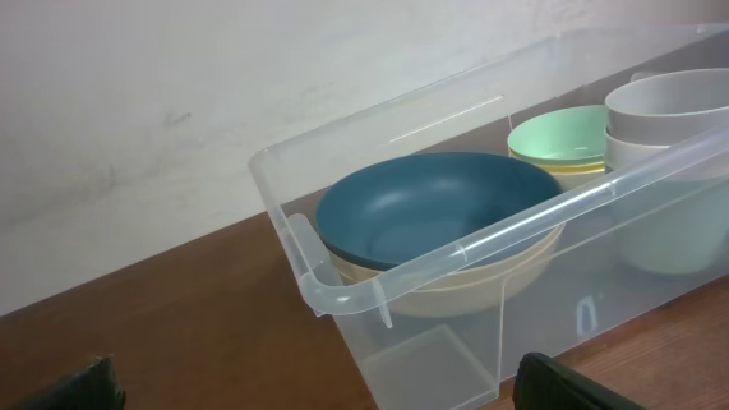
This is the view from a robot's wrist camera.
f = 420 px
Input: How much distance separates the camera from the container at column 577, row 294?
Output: about 244 millimetres
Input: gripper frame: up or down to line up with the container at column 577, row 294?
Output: down
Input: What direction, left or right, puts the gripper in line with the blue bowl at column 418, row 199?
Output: right
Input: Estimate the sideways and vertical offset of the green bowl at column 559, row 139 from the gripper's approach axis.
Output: 251 millimetres to the right, then 33 millimetres down
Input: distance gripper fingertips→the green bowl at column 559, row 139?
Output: about 442 millimetres
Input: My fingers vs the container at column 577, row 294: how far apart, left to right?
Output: 152 millimetres to the right
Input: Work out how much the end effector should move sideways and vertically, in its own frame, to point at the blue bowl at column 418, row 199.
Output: 100 millimetres to the right, then 89 millimetres down
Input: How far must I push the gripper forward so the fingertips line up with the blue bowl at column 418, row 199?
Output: about 331 millimetres
